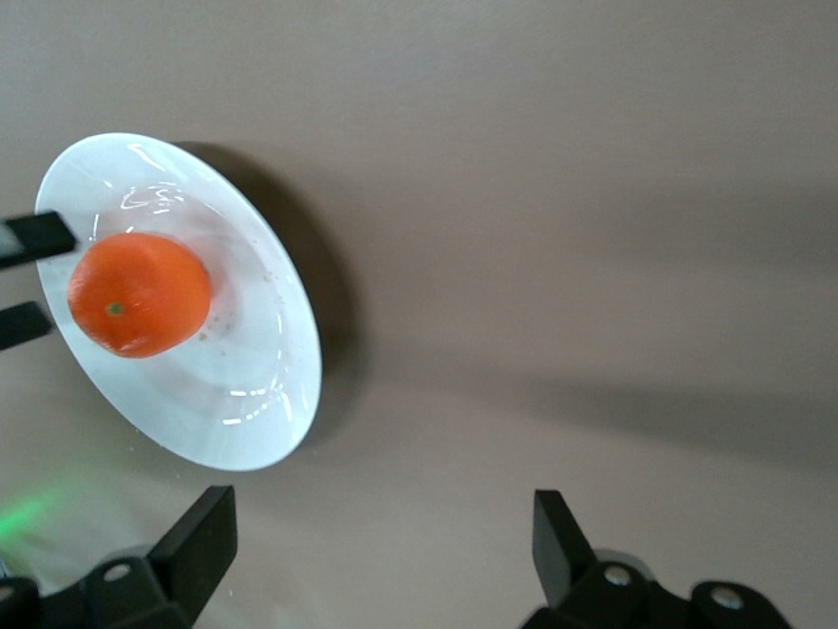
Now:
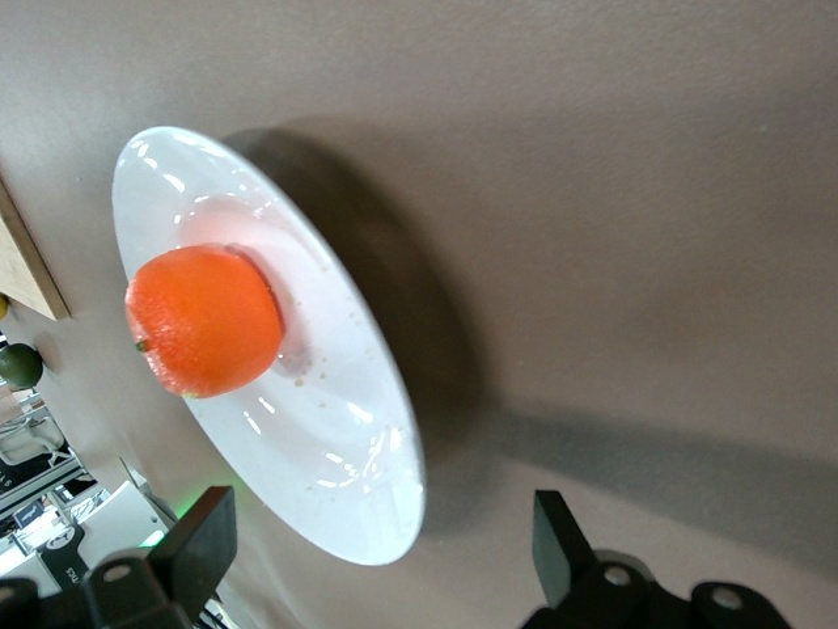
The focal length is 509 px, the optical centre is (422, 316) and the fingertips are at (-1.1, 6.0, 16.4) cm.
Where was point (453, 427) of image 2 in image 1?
[330, 357]
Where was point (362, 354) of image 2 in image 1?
[272, 310]
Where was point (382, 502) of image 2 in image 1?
[280, 413]
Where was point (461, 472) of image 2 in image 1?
[334, 390]
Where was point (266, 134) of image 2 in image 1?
[202, 147]
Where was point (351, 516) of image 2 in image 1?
[248, 434]
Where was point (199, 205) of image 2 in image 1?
[131, 199]
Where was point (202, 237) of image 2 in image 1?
[131, 226]
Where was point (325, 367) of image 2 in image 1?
[231, 324]
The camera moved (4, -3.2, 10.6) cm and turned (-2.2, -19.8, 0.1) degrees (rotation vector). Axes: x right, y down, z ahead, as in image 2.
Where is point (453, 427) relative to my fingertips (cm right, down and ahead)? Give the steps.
Same point in image 1: (330, 357)
Lens distortion: small
Corrected for the turn = (330, 357) rotated by (2.2, 19.8, -0.1) degrees = (508, 337)
Shift in y = 337 - 427 = -90 px
Pixels from centre = 337 - 316 = 21 px
Depth = (focal length × move down - pixels from centre × move ahead) / shift = (509 × (-3.2) - 21 × 10.6) / (-90) = (-1628.8 - 222.6) / (-90) = -1851.4 / (-90) = 20.6 cm
Right of the camera = (x - centre x) × depth / focal length = (453 - 422) × 20.6 / 509 = 1.3 cm
Down from the camera = (y - centre y) × depth / focal length = (427 - 316) × 20.6 / 509 = 4.5 cm
Offset = (right, down, depth) - fingertips = (1.3, 4.5, 20.6) - (-1.1, 6.0, 16.4) = (2.4, -1.5, 4.2) cm
Is that point where the fingertips would close? no
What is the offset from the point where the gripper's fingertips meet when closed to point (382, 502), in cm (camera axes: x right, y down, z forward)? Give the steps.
Same point in image 1: (280, 413)
Lens distortion: small
Corrected for the turn = (280, 413) rotated by (2.2, 19.8, -0.1) degrees = (460, 390)
Shift in y = 390 - 502 = -112 px
Pixels from centre = 390 - 316 = 74 px
Depth = (focal length × move down - pixels from centre × move ahead) / shift = (509 × (-3.2) - 74 × 10.6) / (-112) = (-1628.8 - 784.4) / (-112) = -2413.2 / (-112) = 21.5 cm
Right of the camera = (x - centre x) × depth / focal length = (382 - 422) × 21.5 / 509 = -1.7 cm
Down from the camera = (y - centre y) × depth / focal length = (502 - 316) × 21.5 / 509 = 7.9 cm
Offset = (right, down, depth) - fingertips = (-1.7, 7.9, 21.5) - (-1.1, 6.0, 16.4) = (-0.6, 1.9, 5.1) cm
Is that point where the fingertips would close? no
